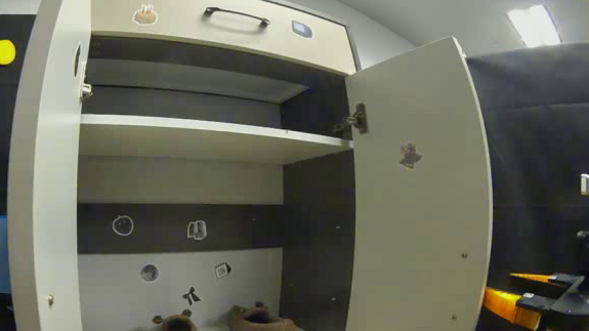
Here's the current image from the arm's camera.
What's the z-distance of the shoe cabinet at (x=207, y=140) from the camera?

558 millimetres.

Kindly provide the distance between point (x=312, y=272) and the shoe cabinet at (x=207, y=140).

396 millimetres.

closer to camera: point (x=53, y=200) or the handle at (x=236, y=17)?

Point (x=53, y=200).

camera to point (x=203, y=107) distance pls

777 millimetres.

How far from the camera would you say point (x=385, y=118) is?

567 millimetres.

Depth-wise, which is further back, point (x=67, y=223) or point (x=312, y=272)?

Point (x=312, y=272).

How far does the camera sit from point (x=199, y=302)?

666 millimetres.

